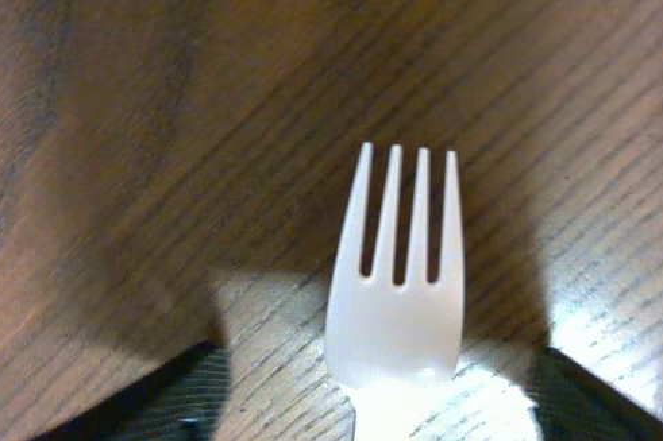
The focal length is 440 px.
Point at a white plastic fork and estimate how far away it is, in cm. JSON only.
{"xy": [394, 322], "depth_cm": 9.0}
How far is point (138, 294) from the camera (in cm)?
9.3
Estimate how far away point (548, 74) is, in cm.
7.7
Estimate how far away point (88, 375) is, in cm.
10.0
